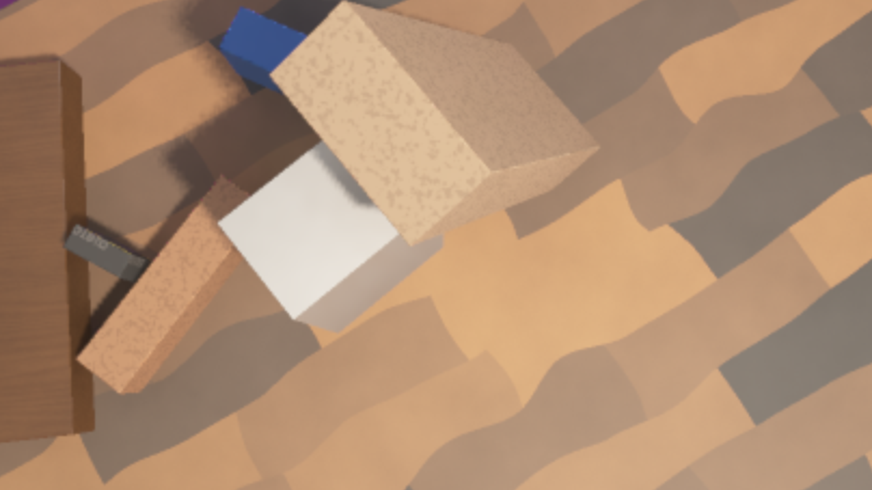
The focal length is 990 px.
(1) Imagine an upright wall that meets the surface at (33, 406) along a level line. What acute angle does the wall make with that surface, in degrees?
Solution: 90
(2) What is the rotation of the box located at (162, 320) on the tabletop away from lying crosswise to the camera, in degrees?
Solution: 54
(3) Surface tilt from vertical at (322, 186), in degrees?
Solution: 90
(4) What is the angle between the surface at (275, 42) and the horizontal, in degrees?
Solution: 0
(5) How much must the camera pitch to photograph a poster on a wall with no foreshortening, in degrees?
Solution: 83
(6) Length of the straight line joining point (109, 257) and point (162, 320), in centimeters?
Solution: 4.3
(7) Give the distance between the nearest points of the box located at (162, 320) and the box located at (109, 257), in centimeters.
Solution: 0.4
